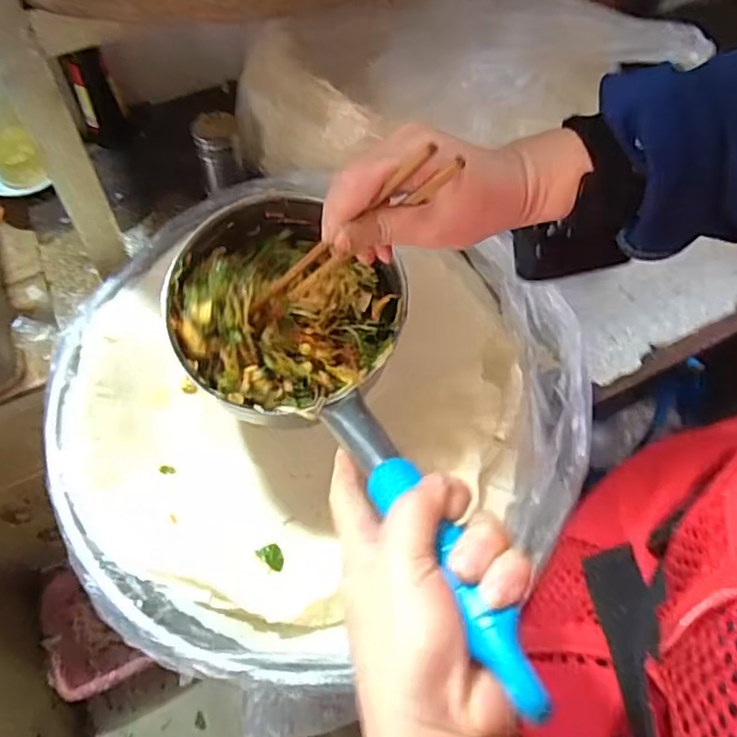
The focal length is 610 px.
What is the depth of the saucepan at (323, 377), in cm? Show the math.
Edge pixels: (164, 304), (550, 702)
True size: about 32.6 cm
Apparent size = sqrt((550 - 164)^2 + (702 - 304)^2) = 554 px
Depth = focal length * true size / apparent size = 610 * 32.6 / 554 = 35.9 cm
